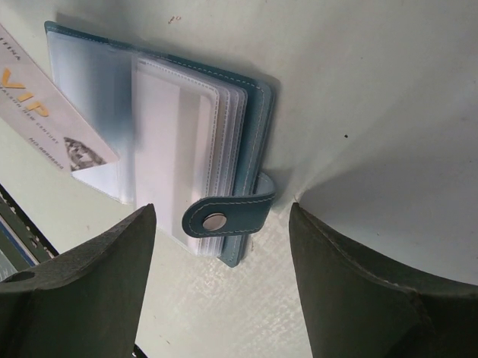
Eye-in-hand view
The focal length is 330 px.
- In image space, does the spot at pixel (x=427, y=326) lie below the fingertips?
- yes
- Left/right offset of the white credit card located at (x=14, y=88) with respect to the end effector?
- left 98 mm
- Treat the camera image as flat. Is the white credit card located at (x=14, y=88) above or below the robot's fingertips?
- above
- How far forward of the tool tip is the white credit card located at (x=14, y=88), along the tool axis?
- 49 mm
